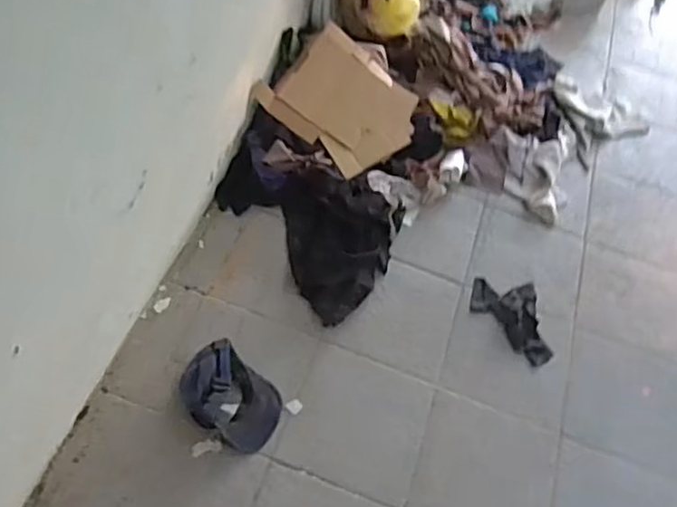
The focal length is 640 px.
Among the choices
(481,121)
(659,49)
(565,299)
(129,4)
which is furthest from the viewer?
(659,49)

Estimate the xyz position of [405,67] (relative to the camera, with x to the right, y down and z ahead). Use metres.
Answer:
(0.205, -0.572, 1.929)

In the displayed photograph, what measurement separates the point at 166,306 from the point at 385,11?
3.445 feet

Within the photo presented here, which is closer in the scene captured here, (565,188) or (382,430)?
(382,430)

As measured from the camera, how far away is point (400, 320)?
1.541m

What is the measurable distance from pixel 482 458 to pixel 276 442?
43.9 cm

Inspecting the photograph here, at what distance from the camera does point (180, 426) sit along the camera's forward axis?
1347 millimetres

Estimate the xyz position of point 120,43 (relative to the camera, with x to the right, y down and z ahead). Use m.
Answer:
(-0.324, -0.315, 0.933)

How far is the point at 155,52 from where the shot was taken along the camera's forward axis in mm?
1063

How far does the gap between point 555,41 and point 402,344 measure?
1.291 metres

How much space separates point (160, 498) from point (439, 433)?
0.591 meters

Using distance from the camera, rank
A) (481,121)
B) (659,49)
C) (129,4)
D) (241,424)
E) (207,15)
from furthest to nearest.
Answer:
(659,49) > (481,121) > (241,424) > (207,15) > (129,4)

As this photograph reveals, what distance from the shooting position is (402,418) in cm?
143.5

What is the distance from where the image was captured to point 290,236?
1.638 m

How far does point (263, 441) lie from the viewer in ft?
4.437

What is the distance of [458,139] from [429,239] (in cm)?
34.5

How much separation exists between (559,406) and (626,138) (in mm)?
935

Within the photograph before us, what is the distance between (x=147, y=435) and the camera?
1333 mm

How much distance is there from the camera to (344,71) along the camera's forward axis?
173.9cm

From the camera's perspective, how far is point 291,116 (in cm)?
167.8

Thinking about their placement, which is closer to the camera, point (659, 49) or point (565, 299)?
point (565, 299)

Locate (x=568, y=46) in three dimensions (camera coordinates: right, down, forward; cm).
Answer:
(78.9, -71.3, 216.8)
